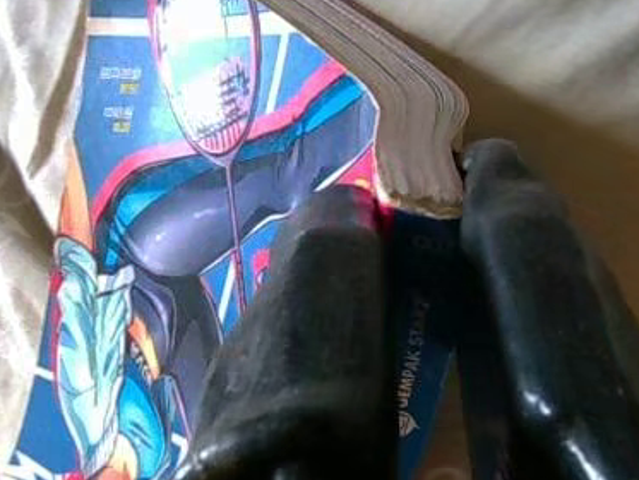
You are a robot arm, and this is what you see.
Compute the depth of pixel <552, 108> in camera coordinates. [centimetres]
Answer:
Close to 12.3 centimetres.
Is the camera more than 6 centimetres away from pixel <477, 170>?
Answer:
Yes
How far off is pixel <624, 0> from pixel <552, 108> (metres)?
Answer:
roughly 0.022 metres
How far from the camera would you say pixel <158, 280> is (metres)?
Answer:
I'd say 0.188 metres.
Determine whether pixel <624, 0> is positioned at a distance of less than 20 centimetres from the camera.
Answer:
Yes
